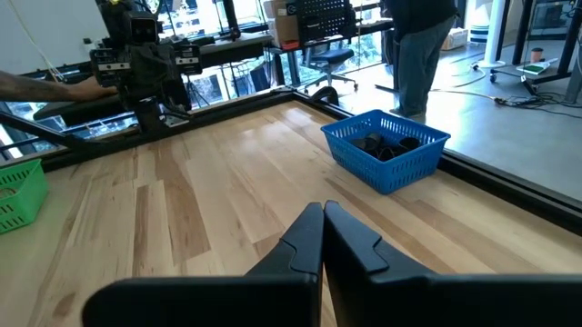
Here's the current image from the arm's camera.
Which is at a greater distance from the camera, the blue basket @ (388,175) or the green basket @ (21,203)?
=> The green basket lies farther out.
